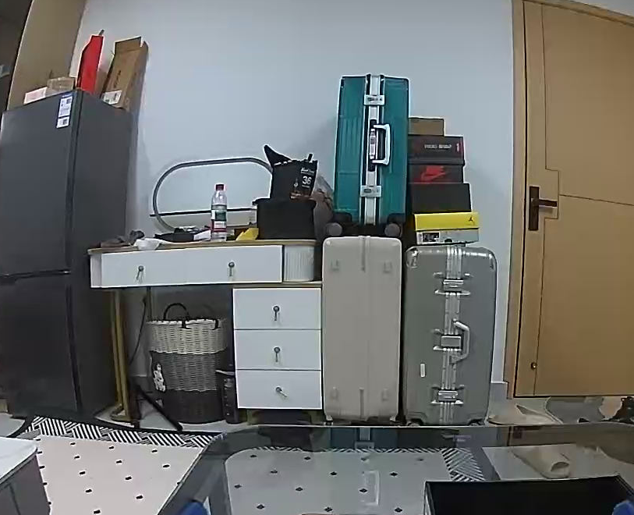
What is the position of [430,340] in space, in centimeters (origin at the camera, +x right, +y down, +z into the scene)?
(41.2, 30.1, 169.9)

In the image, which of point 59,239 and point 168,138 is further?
point 168,138

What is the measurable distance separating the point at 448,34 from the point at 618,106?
0.955 meters

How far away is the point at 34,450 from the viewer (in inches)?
29.97

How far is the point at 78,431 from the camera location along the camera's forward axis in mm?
1748

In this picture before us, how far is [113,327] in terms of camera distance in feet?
6.518

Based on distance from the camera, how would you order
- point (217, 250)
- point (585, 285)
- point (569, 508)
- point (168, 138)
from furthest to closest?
point (168, 138), point (585, 285), point (217, 250), point (569, 508)

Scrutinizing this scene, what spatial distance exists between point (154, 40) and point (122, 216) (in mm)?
986

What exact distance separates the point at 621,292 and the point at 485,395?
1.058 metres

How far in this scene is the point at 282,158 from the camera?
187.5 cm

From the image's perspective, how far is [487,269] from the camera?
167.0 cm

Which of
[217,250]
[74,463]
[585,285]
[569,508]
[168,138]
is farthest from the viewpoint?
[168,138]

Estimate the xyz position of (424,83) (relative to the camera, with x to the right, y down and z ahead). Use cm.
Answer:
(47.9, -86.5, 219.4)

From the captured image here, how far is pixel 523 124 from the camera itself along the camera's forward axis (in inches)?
84.25

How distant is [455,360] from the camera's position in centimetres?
167.8

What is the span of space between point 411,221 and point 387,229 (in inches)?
4.59

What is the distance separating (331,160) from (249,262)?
71.4 cm

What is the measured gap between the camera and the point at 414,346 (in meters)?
1.715

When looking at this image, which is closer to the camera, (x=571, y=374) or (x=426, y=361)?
(x=426, y=361)

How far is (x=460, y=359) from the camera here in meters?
1.676

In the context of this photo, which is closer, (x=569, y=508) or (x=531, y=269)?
(x=569, y=508)

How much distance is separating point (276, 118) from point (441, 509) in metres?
2.140

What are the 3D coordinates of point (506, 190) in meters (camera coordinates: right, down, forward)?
(0.882, -0.348, 2.158)
